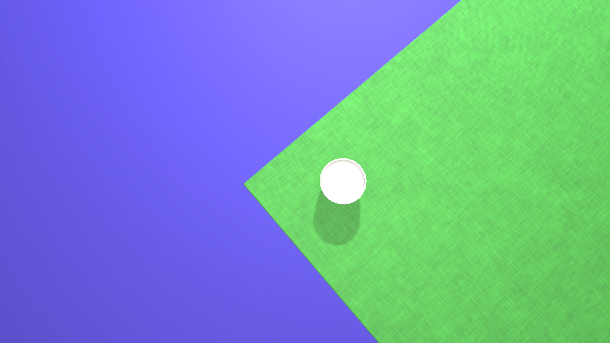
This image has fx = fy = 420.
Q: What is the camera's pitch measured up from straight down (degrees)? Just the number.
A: 9
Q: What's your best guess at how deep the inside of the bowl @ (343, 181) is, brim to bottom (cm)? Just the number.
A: 4.4
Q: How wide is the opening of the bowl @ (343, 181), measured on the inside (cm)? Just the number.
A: 9.9
